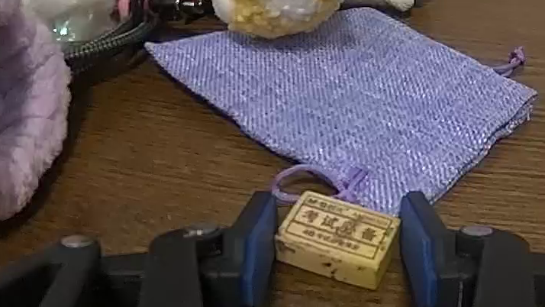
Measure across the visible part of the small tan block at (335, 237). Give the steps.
Actual span ≈ 2.3 cm
Endpoints: (322, 276), (347, 202)
Apparent span = √((347 - 322)² + (276 - 202)²) = 78 px
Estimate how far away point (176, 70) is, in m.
0.231
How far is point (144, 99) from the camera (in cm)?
23.4
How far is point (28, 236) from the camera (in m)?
0.167
